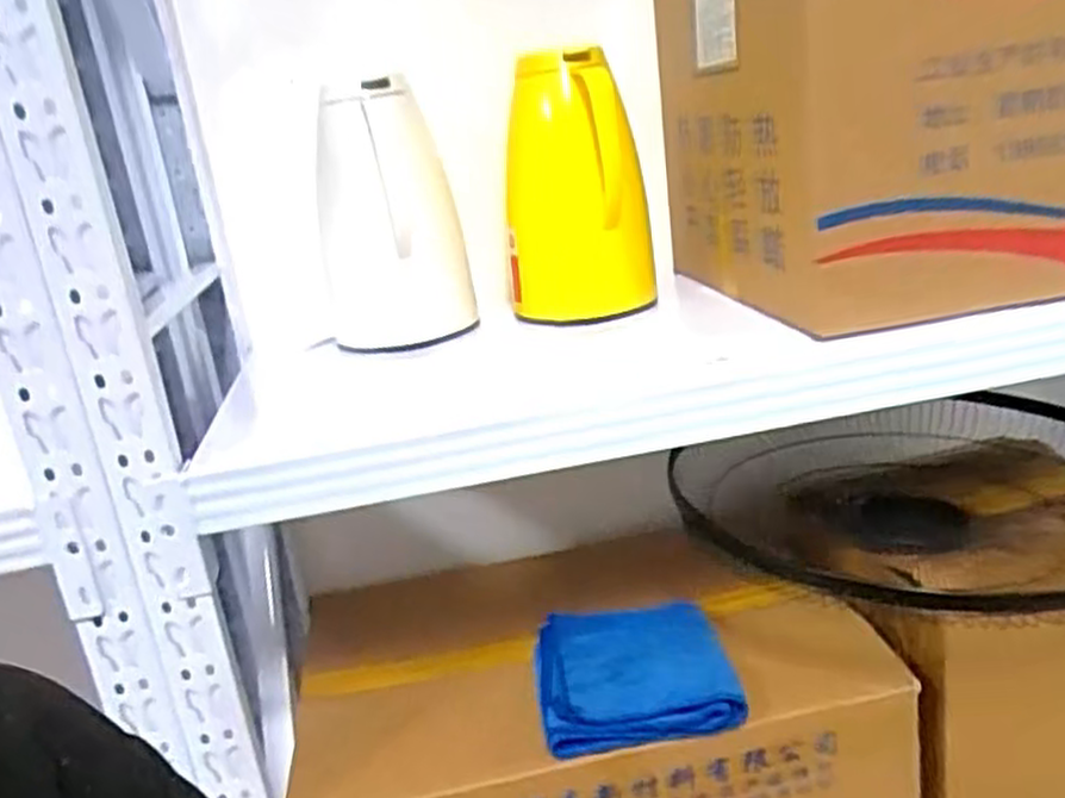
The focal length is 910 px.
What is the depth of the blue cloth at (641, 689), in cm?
88.1
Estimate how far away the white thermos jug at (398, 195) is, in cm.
95.1
